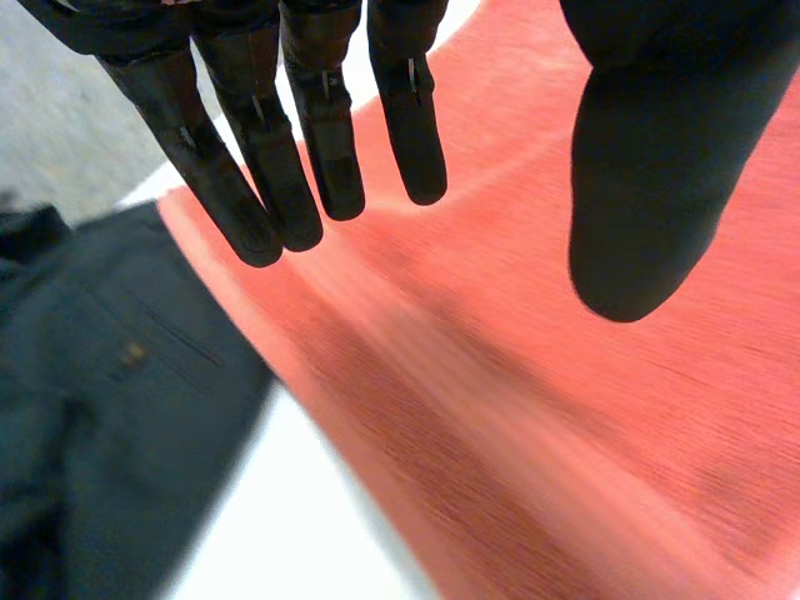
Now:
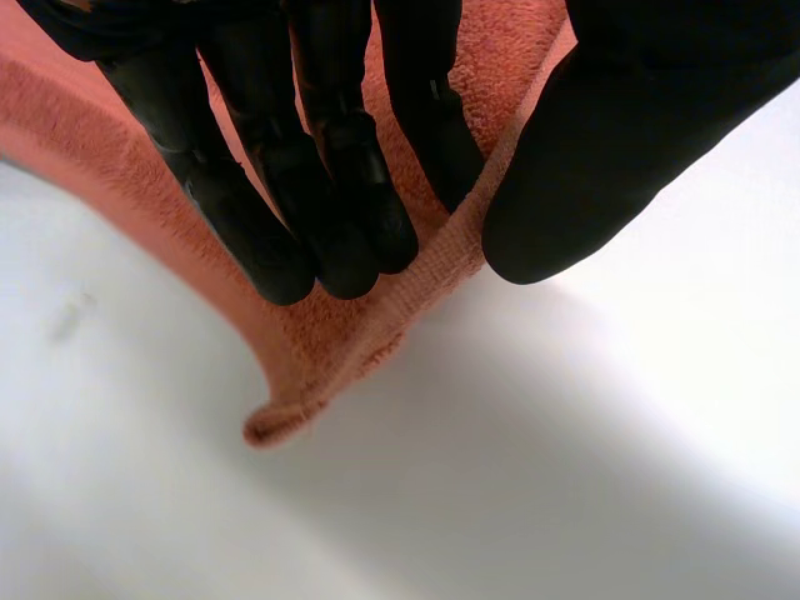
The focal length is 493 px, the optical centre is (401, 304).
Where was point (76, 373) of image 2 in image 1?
out of view
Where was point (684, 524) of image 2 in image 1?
out of view
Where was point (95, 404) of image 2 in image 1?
out of view
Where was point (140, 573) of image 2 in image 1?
out of view
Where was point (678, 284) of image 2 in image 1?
out of view
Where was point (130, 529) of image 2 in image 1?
out of view
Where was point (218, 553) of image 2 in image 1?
out of view
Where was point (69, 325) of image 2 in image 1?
out of view
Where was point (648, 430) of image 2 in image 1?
out of view
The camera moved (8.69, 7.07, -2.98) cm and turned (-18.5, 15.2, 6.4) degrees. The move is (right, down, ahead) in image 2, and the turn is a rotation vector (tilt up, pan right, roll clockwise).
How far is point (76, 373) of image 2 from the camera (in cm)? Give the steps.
Match in image 1: out of view, so can't triangulate
Depth by eye ≈ 20.4 cm
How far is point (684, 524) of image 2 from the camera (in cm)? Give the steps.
Match in image 1: out of view, so can't triangulate
Depth by eye ≈ 16.8 cm
